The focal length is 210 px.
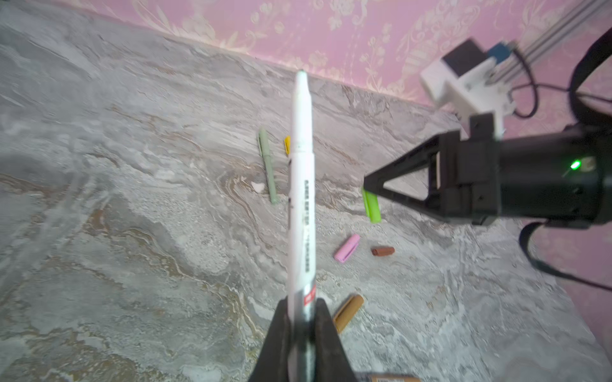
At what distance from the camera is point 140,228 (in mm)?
260

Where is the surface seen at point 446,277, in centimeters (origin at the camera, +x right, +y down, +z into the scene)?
(26.6, 15.7, 40.1)

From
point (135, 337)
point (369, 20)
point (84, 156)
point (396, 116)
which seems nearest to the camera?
point (135, 337)

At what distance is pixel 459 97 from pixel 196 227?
1.041 ft

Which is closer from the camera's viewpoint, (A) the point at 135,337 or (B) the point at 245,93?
(A) the point at 135,337

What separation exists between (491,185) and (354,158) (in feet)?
1.101

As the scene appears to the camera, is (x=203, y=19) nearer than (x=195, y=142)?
No

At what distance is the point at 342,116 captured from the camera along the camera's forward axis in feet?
1.702

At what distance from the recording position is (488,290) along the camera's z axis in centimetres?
42.4

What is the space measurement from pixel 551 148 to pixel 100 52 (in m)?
0.571

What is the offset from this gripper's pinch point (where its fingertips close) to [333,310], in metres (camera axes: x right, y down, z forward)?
(0.042, 0.109, 0.204)

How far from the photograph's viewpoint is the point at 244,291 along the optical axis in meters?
0.269

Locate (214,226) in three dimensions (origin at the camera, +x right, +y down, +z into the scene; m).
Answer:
(-0.121, 0.050, 0.292)

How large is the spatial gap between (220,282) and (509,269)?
604 millimetres

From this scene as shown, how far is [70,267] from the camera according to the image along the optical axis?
22.2cm

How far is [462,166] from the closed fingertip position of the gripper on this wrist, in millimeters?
136

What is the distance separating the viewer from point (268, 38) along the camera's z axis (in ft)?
1.632

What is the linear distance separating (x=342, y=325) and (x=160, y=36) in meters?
0.577

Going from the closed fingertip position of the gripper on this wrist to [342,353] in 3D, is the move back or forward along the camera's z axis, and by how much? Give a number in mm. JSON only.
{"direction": "back", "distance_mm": 30}

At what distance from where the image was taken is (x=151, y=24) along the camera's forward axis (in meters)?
0.442

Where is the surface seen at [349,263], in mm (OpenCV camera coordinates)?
(72, 113, 340)

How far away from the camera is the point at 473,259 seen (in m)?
0.451

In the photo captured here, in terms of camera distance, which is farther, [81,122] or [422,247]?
[422,247]

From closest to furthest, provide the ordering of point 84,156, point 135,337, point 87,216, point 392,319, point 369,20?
point 135,337, point 87,216, point 84,156, point 392,319, point 369,20

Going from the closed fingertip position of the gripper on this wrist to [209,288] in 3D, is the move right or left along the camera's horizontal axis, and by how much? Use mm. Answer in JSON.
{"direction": "left", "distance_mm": 112}

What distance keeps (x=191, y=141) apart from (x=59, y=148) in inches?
5.84

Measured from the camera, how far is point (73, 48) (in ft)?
1.118
